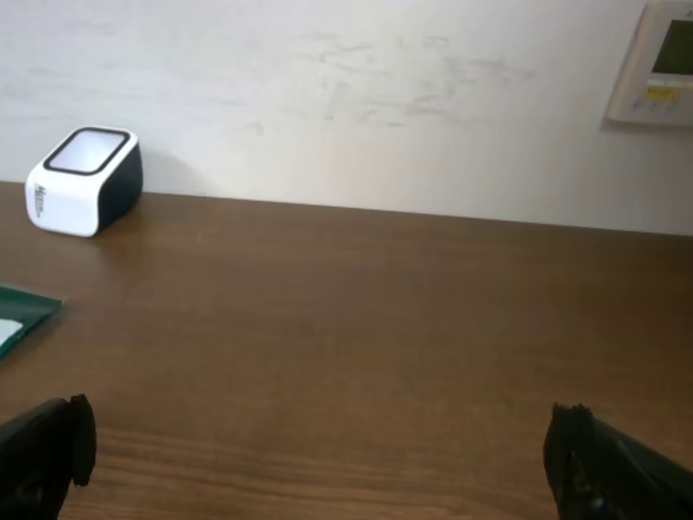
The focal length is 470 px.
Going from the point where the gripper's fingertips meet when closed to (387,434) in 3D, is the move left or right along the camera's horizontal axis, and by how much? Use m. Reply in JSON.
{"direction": "right", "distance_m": 0.035}

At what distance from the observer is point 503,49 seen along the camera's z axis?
0.543m

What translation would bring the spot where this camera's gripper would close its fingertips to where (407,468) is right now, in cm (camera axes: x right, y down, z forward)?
(4.5, 9.3, 19.5)

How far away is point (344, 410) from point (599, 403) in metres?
0.192

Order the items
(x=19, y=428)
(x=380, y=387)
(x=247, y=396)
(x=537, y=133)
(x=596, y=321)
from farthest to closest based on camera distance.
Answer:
(x=537, y=133), (x=596, y=321), (x=380, y=387), (x=247, y=396), (x=19, y=428)

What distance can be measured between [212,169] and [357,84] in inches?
8.41

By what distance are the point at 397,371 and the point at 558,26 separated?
42.9 centimetres

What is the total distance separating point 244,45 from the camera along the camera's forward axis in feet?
1.744

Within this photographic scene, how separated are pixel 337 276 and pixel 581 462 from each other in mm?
395

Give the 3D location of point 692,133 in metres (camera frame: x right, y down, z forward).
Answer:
(0.415, -0.152, 0.597)

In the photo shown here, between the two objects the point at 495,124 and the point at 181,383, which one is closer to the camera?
the point at 181,383

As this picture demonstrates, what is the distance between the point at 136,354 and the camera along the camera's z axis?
34.5 cm

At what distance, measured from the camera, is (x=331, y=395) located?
0.334 metres

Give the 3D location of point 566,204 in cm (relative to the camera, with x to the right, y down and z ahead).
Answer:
(28.7, -7.3, 64.0)

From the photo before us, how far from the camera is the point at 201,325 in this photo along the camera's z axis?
1.259ft

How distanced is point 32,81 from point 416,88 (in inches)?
18.47

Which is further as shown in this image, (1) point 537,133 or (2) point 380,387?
(1) point 537,133

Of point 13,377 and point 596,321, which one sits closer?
point 13,377

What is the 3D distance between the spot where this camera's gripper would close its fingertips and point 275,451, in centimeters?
21.3

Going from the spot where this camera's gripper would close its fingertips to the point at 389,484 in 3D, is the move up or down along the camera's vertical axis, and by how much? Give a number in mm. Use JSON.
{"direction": "down", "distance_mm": 98}

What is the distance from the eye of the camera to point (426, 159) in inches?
23.80

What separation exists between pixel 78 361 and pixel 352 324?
22.0cm

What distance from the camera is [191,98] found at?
559 mm

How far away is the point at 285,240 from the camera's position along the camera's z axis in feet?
1.750

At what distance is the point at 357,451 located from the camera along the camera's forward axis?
0.969 feet

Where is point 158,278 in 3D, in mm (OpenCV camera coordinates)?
(-183, 18, 440)

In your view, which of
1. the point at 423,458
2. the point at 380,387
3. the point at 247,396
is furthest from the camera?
the point at 380,387
